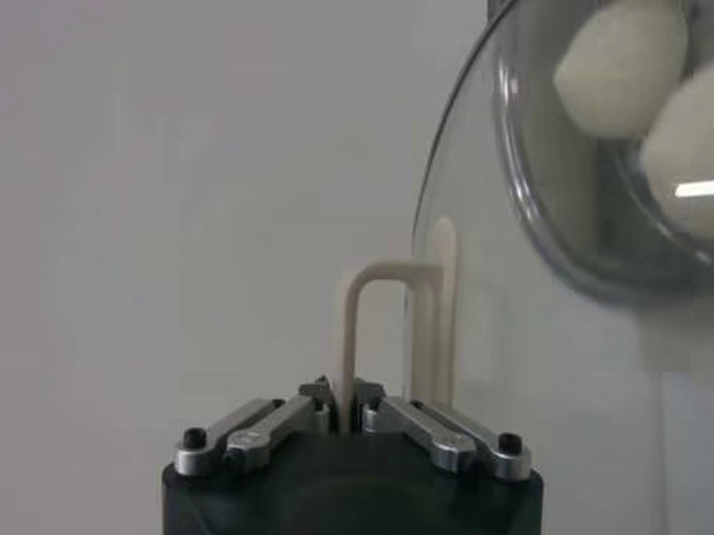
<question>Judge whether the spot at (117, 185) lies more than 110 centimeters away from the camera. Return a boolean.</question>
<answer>false</answer>
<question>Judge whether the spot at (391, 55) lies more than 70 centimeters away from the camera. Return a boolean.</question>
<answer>false</answer>
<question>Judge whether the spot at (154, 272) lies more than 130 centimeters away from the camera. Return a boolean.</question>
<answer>false</answer>
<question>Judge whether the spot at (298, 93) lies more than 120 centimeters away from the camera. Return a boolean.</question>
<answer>false</answer>
